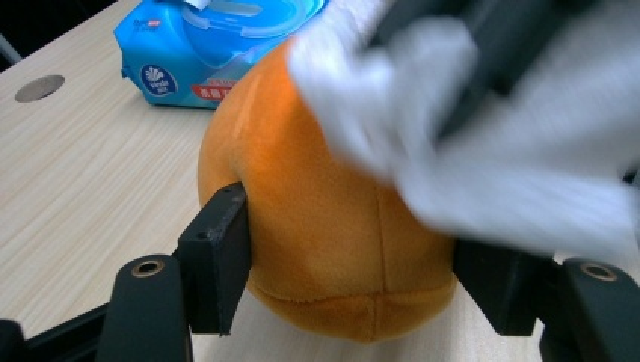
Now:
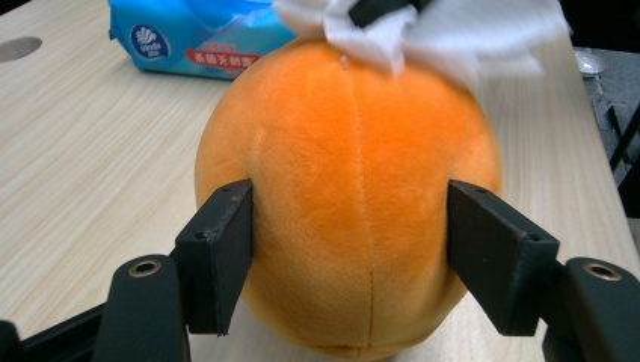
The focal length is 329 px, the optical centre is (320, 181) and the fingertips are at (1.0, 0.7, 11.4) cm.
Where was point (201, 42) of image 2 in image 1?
[205, 79]
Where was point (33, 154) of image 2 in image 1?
[55, 192]
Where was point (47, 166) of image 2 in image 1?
[67, 204]
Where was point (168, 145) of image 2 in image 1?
[177, 179]
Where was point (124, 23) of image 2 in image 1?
[134, 63]
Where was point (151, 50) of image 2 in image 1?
[160, 87]
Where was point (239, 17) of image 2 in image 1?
[239, 54]
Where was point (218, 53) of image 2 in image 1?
[221, 88]
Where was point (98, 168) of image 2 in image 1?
[113, 204]
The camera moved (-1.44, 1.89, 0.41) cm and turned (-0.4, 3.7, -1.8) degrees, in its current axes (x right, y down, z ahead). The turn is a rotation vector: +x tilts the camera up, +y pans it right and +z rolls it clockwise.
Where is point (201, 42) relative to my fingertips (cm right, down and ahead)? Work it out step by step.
Same point in image 1: (205, 79)
Lens distortion: small
Without the rotation = (205, 79) rotated by (0.4, -3.7, 1.8) degrees = (184, 70)
Shift in y = 70 - 42 = 28 px
Pixels from centre = 70 - 181 = -111 px
Depth = (focal length * move down - pixels from centre * move ahead) / shift = (329 * 1.89 - (-111) * 0.41) / 28 = (621.81 - (-45.51)) / 28 = 667.32 / 28 = 23.8 cm
Right of the camera = (x - centre x) * depth / focal length = (201 - 320) * 23.8 / 329 = -8.6 cm
Down from the camera = (y - centre y) * depth / focal length = (42 - 181) * 23.8 / 329 = -10.1 cm
From the fingertips = (right, down, depth) - fingertips = (-8.6, -10.1, 23.8) - (1.0, 0.7, 11.4) = (-9.6, -10.8, 12.4) cm
Is that point where the fingertips would close? no
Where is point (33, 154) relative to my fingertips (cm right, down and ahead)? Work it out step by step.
Same point in image 1: (55, 192)
Lens distortion: small
Without the rotation = (55, 192) rotated by (0.4, -3.7, 1.8) degrees = (18, 181)
Shift in y = 181 - 154 = 27 px
Pixels from centre = 181 - 181 = 0 px
Depth = (focal length * move down - pixels from centre * move ahead) / shift = (329 * 1.89 - 0 * 0.41) / 27 = (621.81 - 0) / 27 = 621.81 / 27 = 23.0 cm
Right of the camera ≈ -20.3 cm
Down from the camera ≈ -1.9 cm
From the fingertips = (right, down, depth) - fingertips = (-20.3, -1.9, 23.0) - (1.0, 0.7, 11.4) = (-21.3, -2.6, 11.6) cm
Is that point where the fingertips would close? no
